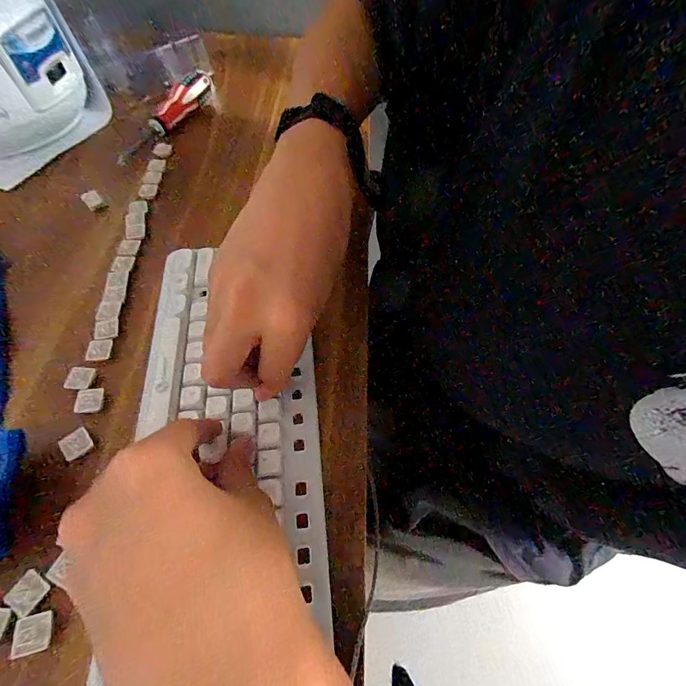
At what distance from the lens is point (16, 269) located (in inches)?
13.11

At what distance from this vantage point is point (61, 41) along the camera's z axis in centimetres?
40.4

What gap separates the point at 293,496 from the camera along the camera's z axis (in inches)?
9.01

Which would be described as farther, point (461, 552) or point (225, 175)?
point (225, 175)

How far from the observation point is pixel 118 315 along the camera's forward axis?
304 millimetres

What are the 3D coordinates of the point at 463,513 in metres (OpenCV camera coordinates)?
(0.114, 0.161, 0.330)

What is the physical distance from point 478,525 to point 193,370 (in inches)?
11.40

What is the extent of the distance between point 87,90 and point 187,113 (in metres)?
0.127

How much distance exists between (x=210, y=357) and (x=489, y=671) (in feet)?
1.246

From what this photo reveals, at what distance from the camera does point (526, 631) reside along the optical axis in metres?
0.343

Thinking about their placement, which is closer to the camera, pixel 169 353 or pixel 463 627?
pixel 169 353

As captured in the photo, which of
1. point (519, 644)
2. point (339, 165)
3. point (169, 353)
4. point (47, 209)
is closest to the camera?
point (339, 165)

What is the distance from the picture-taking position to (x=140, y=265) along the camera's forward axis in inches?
13.18

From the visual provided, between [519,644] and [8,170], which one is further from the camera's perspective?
[8,170]

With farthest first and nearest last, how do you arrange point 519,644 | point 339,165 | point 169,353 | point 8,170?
1. point 8,170
2. point 519,644
3. point 169,353
4. point 339,165

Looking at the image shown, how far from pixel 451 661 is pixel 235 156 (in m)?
0.615

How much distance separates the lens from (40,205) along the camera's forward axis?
1.236 ft

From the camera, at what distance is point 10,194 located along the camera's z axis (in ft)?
1.270

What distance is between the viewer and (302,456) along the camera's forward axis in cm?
24.3

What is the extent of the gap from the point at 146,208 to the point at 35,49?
0.697ft

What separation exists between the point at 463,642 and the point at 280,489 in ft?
0.950

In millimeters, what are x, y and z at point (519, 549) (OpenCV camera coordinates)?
(163, 191, 325)

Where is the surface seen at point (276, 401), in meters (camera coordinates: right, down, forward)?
(-0.049, 0.043, 0.257)
